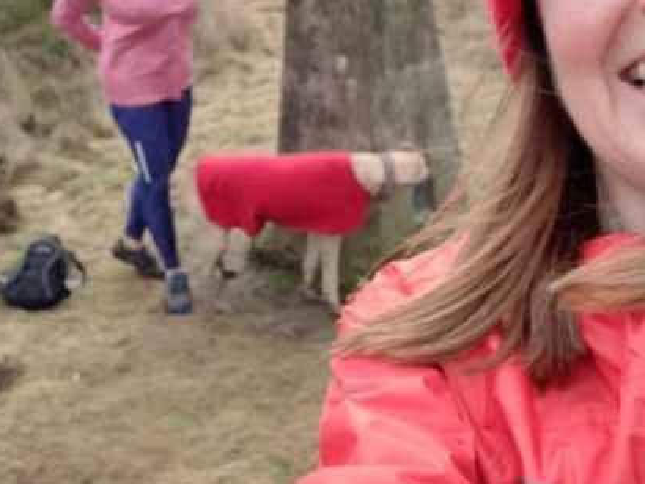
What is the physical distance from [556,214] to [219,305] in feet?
11.6

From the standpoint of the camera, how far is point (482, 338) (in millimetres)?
1392

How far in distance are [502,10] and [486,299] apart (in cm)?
38

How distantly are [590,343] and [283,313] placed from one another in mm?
3609

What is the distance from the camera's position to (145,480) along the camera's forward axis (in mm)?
3725

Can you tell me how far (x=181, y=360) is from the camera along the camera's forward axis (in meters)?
4.51

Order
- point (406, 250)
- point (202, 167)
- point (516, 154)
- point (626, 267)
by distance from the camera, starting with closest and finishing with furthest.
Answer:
point (626, 267), point (516, 154), point (406, 250), point (202, 167)

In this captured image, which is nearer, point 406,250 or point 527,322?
point 527,322

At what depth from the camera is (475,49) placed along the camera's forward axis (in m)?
9.78

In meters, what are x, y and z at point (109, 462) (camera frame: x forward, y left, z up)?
(3.82, 0.76, -0.78)

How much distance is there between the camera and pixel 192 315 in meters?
4.89

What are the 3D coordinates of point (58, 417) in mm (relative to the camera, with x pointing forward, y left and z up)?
(4138, 1017, -676)

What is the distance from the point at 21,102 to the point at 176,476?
5133 mm

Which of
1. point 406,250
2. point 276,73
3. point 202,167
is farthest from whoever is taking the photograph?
point 276,73

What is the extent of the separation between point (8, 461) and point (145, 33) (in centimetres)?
177

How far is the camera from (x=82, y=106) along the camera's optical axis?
8.26 m

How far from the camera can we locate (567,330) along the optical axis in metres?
1.32

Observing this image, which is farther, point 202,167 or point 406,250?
point 202,167

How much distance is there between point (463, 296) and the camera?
4.67 feet

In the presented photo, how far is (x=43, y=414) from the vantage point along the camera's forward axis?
164 inches

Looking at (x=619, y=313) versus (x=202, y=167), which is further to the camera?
(x=202, y=167)

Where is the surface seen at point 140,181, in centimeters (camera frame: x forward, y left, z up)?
(485, 83, 28)

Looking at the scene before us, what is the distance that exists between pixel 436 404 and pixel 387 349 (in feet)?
0.34
